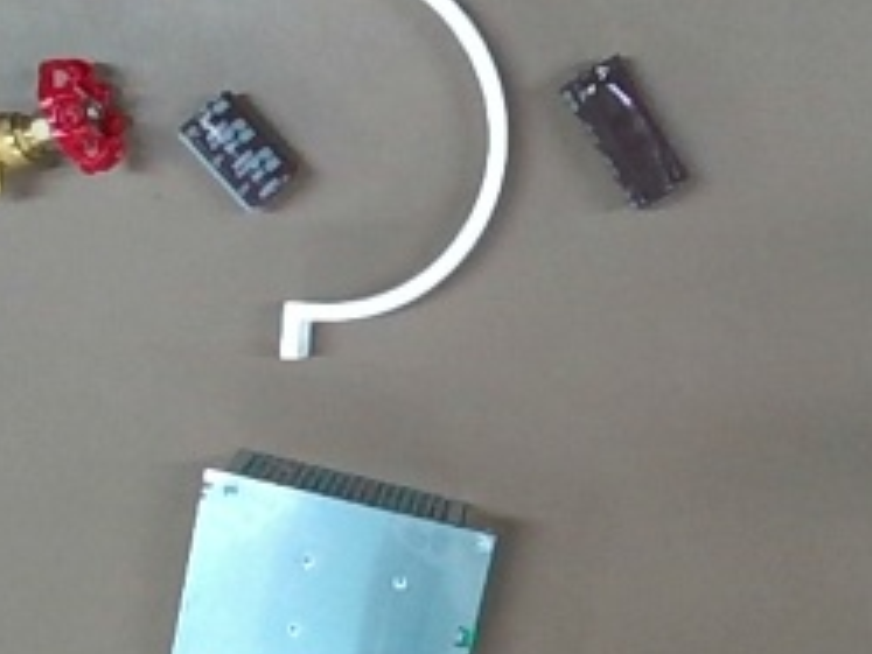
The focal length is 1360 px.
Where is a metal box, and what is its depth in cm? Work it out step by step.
Location: (334, 585)
Opposite edges: (192, 558), (475, 622)
Size in pixels = √((475 - 192)² + (622 - 558)²) = 290 px
Actual size ≈ 12.8 cm
Depth = focal length · actual size / size in pixels = 1360 · 12.8 / 290 = 60.0 cm
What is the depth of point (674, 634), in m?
0.635
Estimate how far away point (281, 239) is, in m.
0.609
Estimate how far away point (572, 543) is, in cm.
62.9
